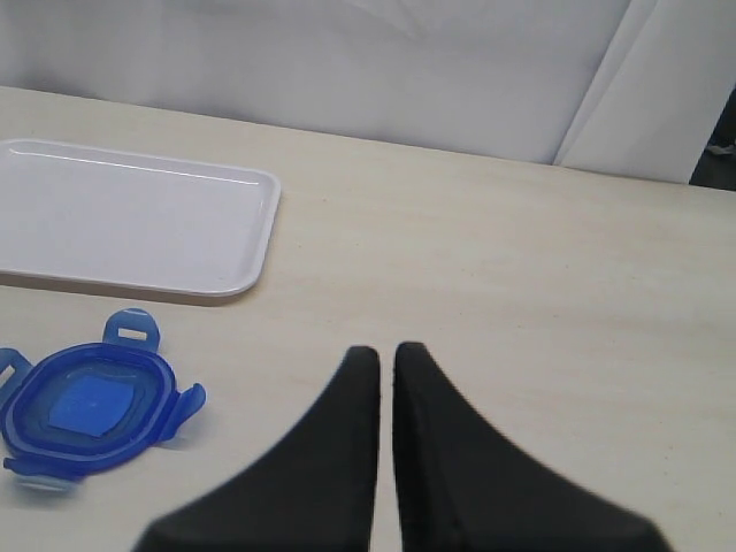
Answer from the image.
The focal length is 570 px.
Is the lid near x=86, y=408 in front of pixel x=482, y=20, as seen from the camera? yes
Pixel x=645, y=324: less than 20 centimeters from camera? no
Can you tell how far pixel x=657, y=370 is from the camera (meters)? about 0.434 meters
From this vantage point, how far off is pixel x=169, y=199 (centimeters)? about 51.8 centimeters
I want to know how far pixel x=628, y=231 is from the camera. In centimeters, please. about 61.3 centimeters
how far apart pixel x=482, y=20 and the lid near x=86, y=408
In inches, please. about 21.8 inches
